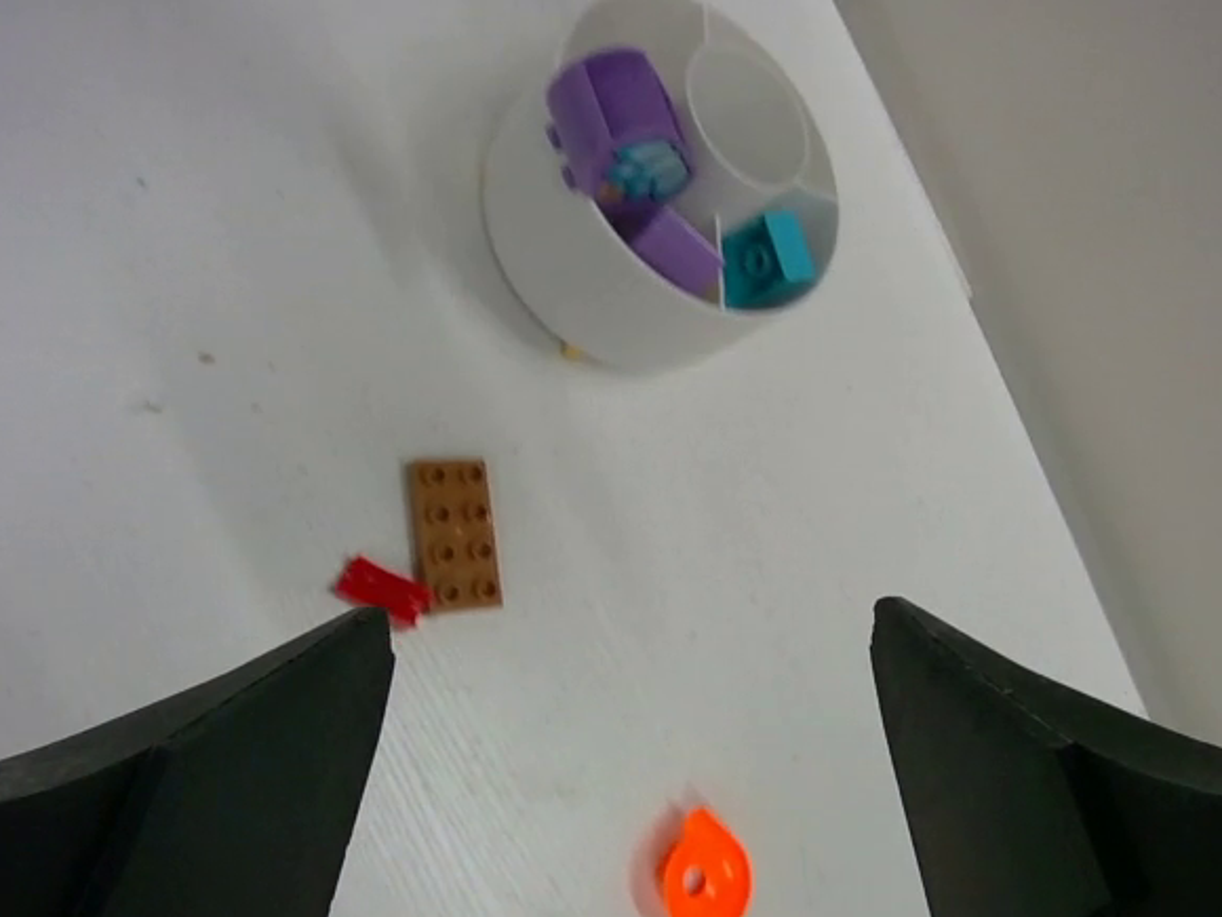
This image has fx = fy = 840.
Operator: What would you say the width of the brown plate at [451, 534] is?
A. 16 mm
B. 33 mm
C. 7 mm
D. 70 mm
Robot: B. 33 mm
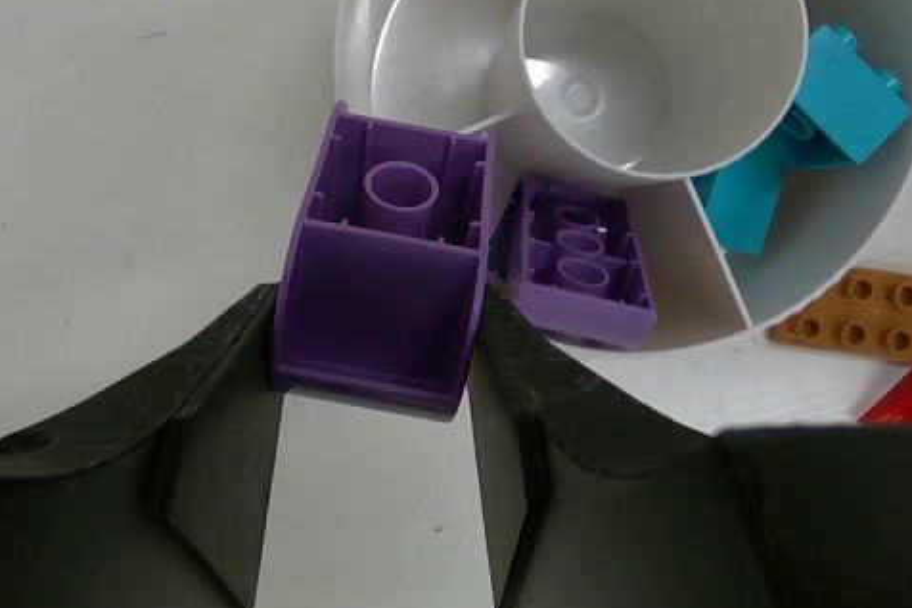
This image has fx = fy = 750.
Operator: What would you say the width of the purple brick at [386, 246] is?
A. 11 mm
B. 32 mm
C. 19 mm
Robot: B. 32 mm
